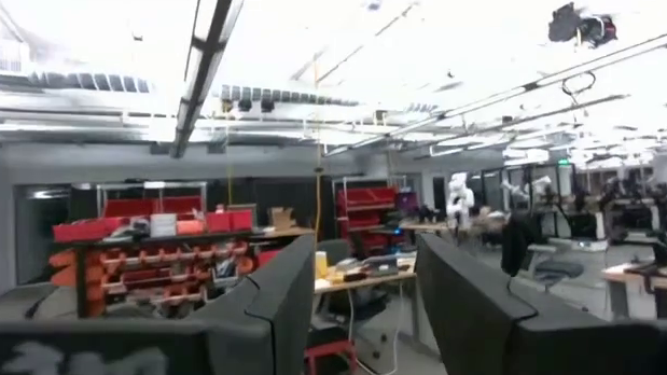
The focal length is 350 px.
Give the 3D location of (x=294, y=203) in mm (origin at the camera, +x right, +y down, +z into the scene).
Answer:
(-586, 237, 5305)

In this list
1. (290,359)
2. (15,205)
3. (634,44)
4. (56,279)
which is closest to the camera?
(290,359)

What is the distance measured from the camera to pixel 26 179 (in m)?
4.456

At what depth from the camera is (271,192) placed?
5246mm

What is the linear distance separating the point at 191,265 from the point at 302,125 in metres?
3.436

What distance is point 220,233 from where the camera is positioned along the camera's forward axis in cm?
244.9

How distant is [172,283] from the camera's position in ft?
7.544

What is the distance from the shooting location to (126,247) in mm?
2236

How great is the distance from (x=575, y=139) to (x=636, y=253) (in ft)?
11.641

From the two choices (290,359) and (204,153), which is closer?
(290,359)

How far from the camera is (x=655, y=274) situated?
1.901 metres

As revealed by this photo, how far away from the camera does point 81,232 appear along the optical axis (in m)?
2.391

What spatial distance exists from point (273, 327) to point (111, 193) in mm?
5503

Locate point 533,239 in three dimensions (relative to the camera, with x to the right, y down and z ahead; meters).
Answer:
(2.266, 0.591, 3.952)

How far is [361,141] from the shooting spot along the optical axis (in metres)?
5.669

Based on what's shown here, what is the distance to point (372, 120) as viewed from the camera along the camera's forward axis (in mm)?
5471

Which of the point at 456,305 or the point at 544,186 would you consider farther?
the point at 544,186

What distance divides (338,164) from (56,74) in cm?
365.6

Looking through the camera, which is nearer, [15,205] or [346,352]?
[346,352]

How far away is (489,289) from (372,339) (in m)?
3.762

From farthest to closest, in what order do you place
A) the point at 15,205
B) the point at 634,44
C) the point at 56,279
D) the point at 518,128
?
1. the point at 518,128
2. the point at 15,205
3. the point at 634,44
4. the point at 56,279

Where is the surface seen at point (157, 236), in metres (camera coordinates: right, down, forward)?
(-1.141, 0.319, 2.254)

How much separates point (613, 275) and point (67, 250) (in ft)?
11.668
